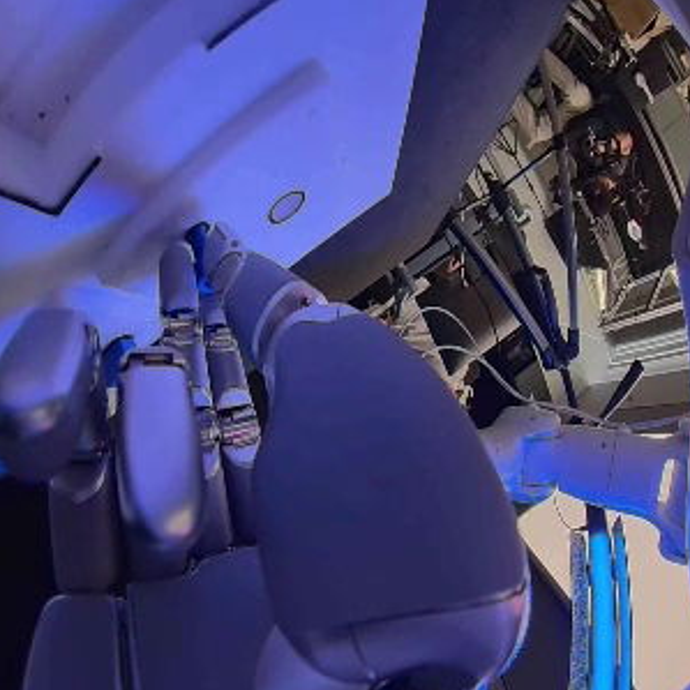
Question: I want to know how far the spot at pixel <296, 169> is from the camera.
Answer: As far as I can tell, the spot at pixel <296, 169> is 0.141 meters from the camera.

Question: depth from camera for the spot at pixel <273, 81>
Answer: From the lens, the spot at pixel <273, 81> is about 0.090 meters away.

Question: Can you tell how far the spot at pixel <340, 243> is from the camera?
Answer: In camera coordinates, the spot at pixel <340, 243> has a depth of 0.296 meters.

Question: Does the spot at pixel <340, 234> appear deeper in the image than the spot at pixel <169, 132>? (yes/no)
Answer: Yes.

